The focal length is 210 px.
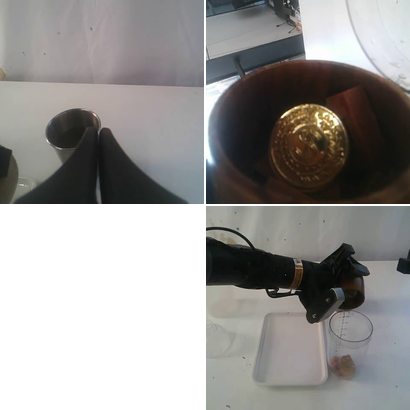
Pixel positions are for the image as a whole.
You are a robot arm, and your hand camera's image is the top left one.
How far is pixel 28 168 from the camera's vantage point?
1.461 ft

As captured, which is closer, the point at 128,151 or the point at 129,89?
the point at 128,151

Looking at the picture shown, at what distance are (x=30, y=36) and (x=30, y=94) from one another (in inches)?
7.72

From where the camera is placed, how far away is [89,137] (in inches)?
4.05

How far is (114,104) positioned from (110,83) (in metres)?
0.160

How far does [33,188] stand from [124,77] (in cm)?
43.9

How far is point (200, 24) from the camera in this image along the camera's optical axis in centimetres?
55.6

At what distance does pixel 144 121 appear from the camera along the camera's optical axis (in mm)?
516

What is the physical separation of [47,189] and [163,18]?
0.591m

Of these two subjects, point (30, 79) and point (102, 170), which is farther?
point (30, 79)

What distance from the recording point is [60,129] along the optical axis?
1.245ft

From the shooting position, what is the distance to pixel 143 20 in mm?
580

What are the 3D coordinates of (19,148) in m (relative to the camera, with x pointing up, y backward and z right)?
(-0.109, -0.496, -0.195)

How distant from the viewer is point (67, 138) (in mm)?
390

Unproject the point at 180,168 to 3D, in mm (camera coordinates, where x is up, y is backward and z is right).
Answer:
(-122, -403, 146)

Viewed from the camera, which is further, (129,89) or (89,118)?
(129,89)

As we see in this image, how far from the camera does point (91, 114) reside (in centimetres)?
36.8

